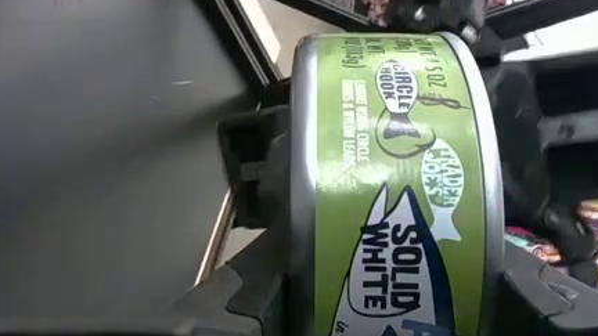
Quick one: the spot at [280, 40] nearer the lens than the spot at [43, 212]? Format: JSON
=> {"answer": false}
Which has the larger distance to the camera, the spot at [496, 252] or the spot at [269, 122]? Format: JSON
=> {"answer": "spot at [269, 122]"}
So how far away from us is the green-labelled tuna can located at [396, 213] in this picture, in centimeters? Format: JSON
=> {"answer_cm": 7.3}
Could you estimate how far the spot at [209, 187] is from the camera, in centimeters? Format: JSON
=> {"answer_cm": 49.8}
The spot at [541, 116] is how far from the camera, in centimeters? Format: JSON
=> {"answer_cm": 17.6}
